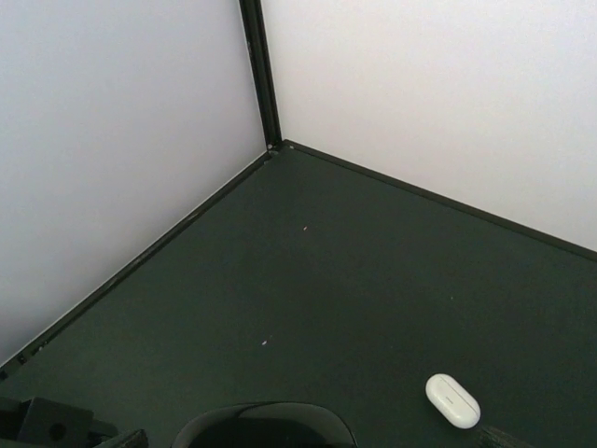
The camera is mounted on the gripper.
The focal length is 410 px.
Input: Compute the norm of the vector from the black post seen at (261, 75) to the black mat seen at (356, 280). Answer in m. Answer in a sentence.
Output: The black post seen at (261, 75) and the black mat seen at (356, 280) sit about 0.473 m from each other.
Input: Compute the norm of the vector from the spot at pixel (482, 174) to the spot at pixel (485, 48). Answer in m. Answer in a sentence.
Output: The spot at pixel (482, 174) and the spot at pixel (485, 48) sit about 0.206 m from each other.
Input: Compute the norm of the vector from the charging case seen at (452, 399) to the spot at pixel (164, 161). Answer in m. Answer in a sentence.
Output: The charging case seen at (452, 399) and the spot at pixel (164, 161) sit about 0.600 m from each other.
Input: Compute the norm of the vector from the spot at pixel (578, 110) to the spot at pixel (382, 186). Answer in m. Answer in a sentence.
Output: The spot at pixel (578, 110) and the spot at pixel (382, 186) sit about 0.333 m from each other.
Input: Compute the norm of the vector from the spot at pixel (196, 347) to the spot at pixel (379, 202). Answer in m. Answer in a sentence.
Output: The spot at pixel (196, 347) and the spot at pixel (379, 202) sit about 0.402 m from each other.
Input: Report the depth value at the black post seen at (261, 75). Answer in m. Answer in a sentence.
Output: Relative to the camera, the black post seen at (261, 75) sits at a depth of 0.829 m.
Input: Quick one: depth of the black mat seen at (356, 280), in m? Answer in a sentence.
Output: The range from the camera to the black mat seen at (356, 280) is 0.625 m.
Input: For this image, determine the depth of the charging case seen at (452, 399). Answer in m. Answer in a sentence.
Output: In camera coordinates, the charging case seen at (452, 399) has a depth of 0.468 m.
